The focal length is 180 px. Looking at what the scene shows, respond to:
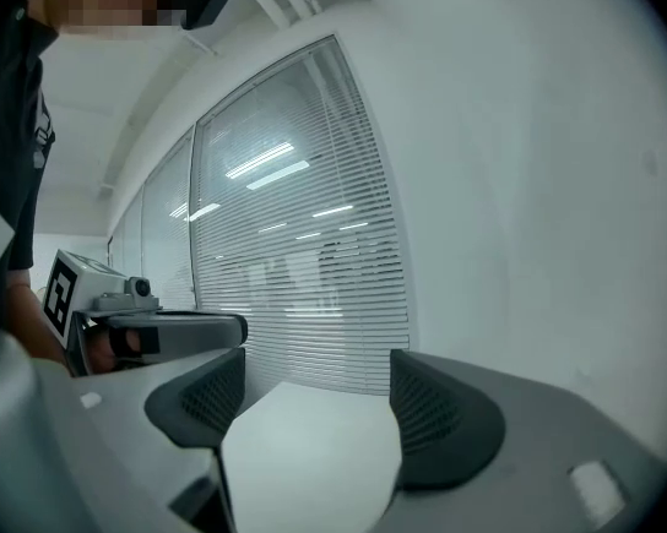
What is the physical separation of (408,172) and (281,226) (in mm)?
536

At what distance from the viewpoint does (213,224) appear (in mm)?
917

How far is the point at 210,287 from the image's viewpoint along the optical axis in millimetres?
933

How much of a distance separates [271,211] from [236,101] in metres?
0.98

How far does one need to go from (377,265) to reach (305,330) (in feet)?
1.22

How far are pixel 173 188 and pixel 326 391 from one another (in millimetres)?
1812

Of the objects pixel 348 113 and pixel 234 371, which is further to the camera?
pixel 348 113

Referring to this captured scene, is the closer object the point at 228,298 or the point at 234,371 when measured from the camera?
the point at 234,371

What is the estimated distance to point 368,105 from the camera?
0.61m

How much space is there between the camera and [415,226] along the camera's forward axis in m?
0.58

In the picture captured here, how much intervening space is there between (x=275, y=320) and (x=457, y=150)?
38.09 inches

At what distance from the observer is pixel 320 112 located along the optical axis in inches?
26.79

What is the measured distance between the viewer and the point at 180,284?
108.0cm

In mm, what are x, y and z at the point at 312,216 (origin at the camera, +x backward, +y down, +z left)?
(-702, -196, 82)

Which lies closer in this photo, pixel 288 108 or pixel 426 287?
pixel 426 287

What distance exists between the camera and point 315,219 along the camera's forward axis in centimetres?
69.6

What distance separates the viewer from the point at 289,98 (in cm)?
73.7

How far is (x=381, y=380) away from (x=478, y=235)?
0.59m

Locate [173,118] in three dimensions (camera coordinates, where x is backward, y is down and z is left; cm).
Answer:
(-121.5, -160.8, 168.8)

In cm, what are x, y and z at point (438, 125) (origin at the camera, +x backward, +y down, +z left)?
(-53.9, -50.9, -39.8)

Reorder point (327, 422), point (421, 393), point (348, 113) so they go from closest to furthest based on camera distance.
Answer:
point (421, 393), point (327, 422), point (348, 113)

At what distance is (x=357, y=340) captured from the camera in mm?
641

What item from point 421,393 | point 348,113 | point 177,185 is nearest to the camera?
point 421,393
